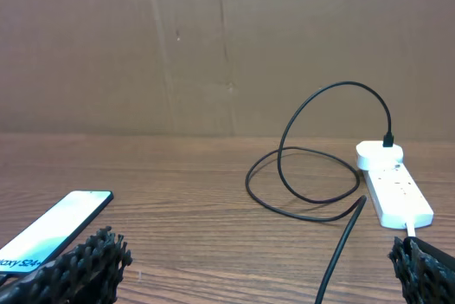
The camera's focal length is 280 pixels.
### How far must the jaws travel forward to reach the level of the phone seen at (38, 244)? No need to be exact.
20 cm

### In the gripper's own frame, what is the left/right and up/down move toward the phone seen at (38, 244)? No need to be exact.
left: 29 cm / down: 19 cm

